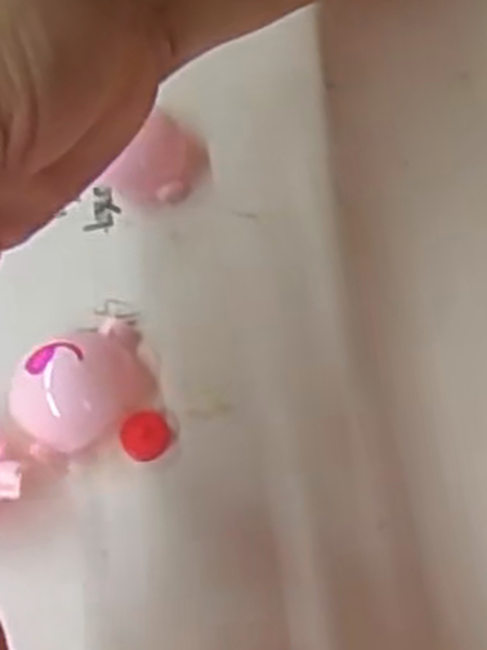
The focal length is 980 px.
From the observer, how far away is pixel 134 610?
0.255 meters

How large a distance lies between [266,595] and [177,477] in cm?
3.8

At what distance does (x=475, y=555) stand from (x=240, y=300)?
9.5 cm

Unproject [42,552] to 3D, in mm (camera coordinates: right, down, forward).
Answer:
(-49, 56, 263)

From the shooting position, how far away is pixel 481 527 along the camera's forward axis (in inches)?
9.94

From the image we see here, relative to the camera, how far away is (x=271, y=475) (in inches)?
10.39

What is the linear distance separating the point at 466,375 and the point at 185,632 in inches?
3.79

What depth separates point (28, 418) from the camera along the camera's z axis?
0.268m

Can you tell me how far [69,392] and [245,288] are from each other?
0.056m

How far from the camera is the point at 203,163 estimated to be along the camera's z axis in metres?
0.303

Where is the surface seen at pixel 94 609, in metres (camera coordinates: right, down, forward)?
(-0.035, 0.068, 0.257)

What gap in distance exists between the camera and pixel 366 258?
28.5 cm

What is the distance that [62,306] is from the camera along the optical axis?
291mm

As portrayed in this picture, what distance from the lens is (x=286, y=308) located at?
0.922 ft

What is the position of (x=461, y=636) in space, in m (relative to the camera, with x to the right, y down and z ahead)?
(0.053, 0.075, 0.242)

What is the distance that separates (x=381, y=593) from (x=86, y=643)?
72 mm

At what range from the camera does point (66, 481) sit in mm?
268
